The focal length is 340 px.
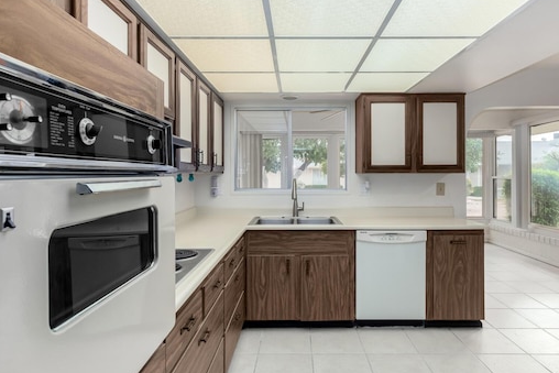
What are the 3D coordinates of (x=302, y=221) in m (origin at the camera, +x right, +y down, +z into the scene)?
(0.23, 0.35, 3.44)

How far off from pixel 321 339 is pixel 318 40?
2214 millimetres

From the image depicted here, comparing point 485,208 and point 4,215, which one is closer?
point 4,215

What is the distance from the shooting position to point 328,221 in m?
3.41

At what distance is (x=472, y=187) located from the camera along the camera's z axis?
6.26 meters

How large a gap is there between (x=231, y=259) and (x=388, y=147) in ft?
6.06

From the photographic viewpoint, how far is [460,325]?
2.87m

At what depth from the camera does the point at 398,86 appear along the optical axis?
2.93 m

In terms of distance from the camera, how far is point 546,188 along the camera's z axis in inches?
187

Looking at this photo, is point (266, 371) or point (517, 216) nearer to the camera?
point (266, 371)

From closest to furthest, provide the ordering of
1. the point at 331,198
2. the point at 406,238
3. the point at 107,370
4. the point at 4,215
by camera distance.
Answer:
the point at 4,215, the point at 107,370, the point at 406,238, the point at 331,198

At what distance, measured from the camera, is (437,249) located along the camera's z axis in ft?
9.30

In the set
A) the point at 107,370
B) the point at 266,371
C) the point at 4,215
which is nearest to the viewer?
the point at 4,215

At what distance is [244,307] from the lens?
2853 millimetres

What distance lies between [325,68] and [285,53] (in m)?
0.42

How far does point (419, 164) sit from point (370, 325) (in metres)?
1.52

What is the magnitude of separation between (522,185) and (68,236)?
6.19m

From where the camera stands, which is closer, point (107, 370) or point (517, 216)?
point (107, 370)

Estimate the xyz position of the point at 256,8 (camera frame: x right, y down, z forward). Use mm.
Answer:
(-105, -843, 1568)

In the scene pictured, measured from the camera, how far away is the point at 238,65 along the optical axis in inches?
94.3

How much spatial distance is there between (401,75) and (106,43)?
2.41 meters

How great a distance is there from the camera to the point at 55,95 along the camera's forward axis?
49 centimetres

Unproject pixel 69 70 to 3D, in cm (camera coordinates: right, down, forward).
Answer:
(-33, -19, 55)
